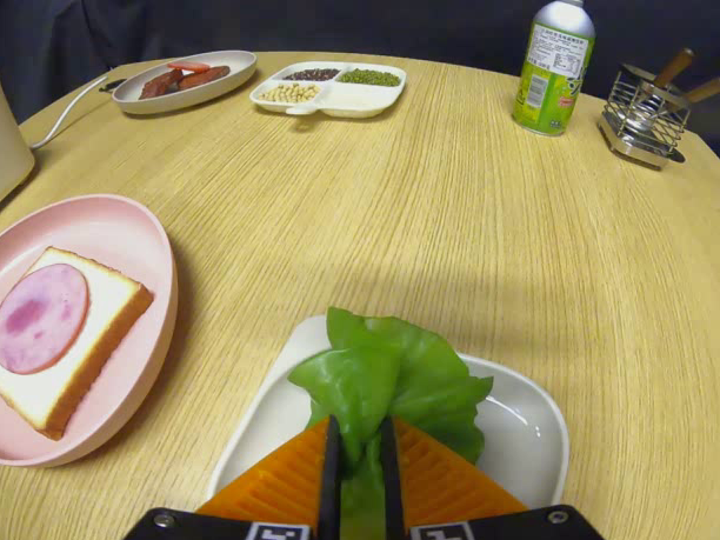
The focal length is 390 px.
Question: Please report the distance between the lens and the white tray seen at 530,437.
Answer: 0.148 m, roughly.

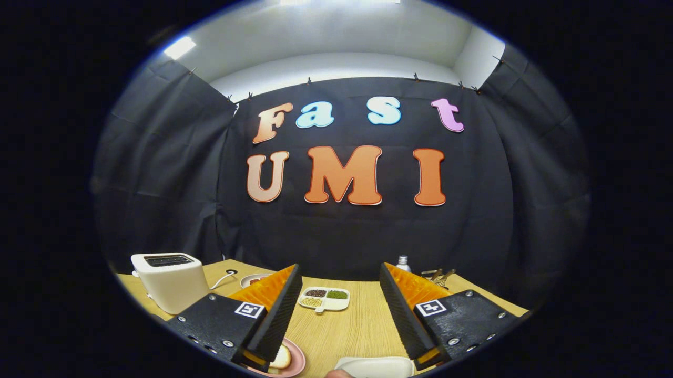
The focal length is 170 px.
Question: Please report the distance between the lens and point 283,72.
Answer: 1.172 m, roughly.

